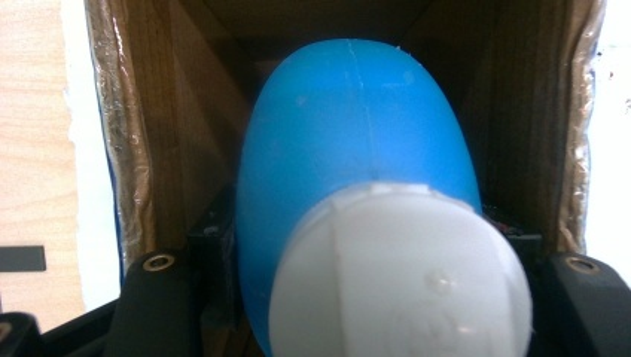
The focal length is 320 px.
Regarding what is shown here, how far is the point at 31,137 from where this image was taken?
0.24 m

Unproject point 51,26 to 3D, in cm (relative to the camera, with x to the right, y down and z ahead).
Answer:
(-19.0, -11.0, 23.1)

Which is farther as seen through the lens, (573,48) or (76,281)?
(76,281)

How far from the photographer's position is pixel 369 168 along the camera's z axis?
72 millimetres

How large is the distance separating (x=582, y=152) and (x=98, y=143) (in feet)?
0.88

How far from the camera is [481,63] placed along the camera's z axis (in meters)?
0.10

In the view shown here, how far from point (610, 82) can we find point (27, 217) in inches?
16.90

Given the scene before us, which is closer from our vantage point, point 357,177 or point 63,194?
point 357,177

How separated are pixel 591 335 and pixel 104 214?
0.27 meters

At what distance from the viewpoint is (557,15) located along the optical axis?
2.62 inches

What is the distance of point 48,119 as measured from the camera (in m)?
0.24

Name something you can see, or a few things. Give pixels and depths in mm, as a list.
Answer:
- bottle [357,162]: 72 mm

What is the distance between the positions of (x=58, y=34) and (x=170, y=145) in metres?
0.23

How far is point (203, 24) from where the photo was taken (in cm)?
10.0

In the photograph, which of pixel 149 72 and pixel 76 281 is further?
pixel 76 281

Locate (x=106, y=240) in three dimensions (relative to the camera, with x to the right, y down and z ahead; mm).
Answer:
(-156, 46, 240)

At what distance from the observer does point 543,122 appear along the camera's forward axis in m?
0.07

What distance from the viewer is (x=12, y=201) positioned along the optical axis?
0.25 m
